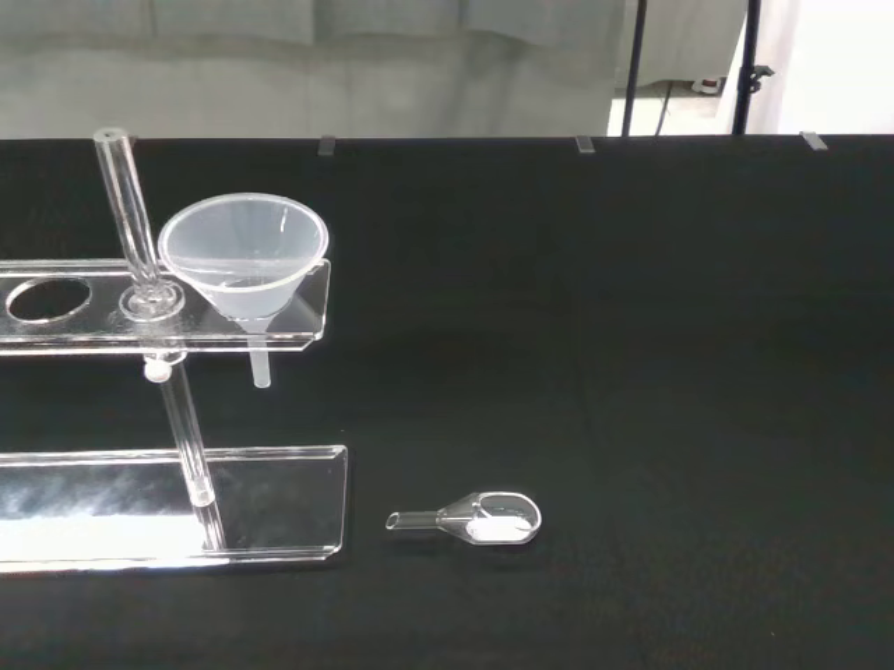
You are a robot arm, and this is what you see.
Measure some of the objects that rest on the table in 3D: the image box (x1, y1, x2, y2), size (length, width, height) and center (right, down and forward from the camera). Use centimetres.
1. clear glass scoop: [386, 491, 542, 544]; [10.5, 2.9, 1.7]; [1.1, 12.8, 58.9] cm

